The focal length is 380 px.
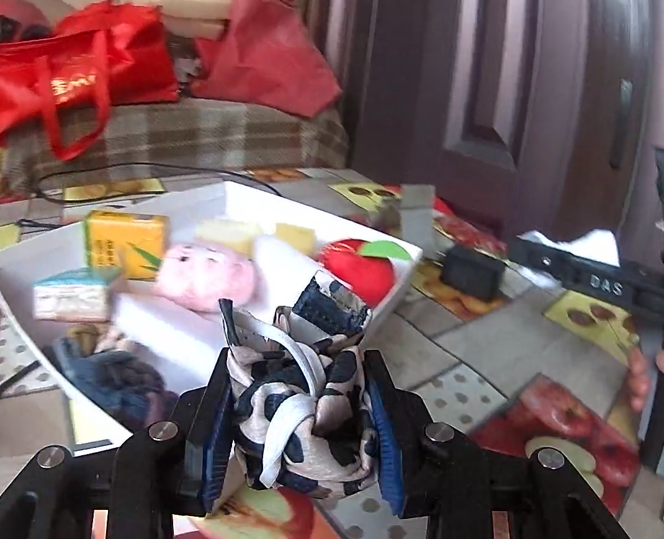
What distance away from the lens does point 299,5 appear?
0.926 metres

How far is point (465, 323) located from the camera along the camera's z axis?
335 millimetres

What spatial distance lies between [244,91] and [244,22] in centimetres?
14.8

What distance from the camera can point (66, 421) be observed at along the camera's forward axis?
160 millimetres

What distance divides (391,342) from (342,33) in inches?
33.07

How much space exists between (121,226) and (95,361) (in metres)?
0.152

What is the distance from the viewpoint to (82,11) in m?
0.498

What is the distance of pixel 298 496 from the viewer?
161 mm

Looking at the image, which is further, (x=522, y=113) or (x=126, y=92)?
(x=522, y=113)

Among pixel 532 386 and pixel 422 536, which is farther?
pixel 532 386

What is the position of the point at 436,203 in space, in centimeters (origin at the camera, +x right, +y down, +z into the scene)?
(25.3, -15.9, 89.1)

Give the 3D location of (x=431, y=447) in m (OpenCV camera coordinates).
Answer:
(0.022, 0.038, 0.074)

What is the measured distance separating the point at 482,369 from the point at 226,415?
0.783 feet

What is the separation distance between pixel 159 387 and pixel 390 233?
39.2 cm

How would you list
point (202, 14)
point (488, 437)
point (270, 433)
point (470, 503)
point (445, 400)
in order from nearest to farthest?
point (470, 503), point (270, 433), point (488, 437), point (445, 400), point (202, 14)

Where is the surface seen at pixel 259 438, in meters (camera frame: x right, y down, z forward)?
(-0.018, 0.043, 0.089)

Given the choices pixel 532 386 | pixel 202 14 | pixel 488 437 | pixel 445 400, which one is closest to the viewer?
pixel 488 437

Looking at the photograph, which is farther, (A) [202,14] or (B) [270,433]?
(A) [202,14]

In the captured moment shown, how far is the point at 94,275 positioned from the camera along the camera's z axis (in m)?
0.199

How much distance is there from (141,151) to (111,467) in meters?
0.701

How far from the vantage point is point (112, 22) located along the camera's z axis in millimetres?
515

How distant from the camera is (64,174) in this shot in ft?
1.836

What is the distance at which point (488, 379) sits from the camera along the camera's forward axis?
26.3 cm
